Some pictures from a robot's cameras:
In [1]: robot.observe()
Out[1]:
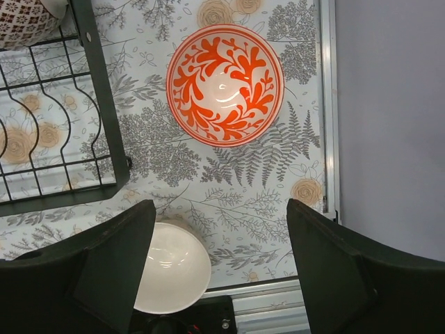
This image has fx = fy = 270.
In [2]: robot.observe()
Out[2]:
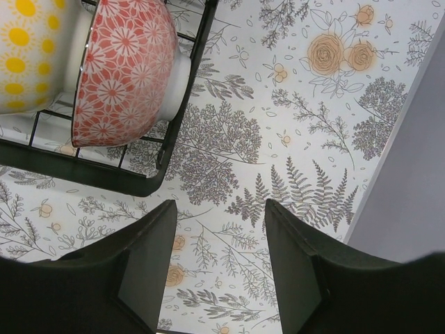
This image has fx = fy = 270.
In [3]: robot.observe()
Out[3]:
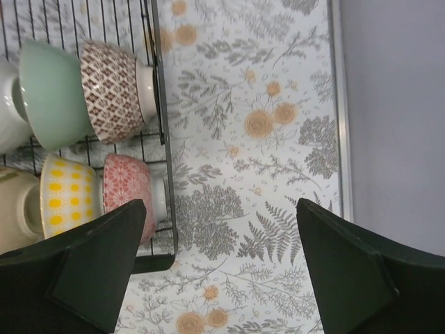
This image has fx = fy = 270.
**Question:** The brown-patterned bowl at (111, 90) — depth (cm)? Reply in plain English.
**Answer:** The camera is 26.3 centimetres from the brown-patterned bowl at (111, 90).

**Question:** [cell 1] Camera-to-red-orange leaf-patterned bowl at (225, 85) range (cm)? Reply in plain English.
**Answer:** Roughly 30.6 centimetres from the viewpoint.

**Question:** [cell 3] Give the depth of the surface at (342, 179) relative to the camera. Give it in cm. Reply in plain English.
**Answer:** I'd say 40.1 centimetres.

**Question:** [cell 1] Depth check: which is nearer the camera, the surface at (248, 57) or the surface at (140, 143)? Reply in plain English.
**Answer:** The surface at (248, 57).

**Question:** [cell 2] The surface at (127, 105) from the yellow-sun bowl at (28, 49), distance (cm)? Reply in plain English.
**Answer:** Around 5.4 centimetres, point to point.

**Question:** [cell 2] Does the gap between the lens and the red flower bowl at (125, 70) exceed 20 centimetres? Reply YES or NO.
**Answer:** NO

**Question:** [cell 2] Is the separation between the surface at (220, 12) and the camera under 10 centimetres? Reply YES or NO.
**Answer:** NO

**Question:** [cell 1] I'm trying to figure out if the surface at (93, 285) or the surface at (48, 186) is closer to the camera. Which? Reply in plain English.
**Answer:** The surface at (93, 285) is closer to the camera.

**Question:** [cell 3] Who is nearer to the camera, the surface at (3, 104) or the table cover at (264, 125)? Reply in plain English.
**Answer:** The surface at (3, 104) is closer.

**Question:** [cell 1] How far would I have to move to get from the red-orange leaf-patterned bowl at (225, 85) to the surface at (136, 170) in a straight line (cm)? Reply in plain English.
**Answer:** My estimate is 15.0 centimetres.

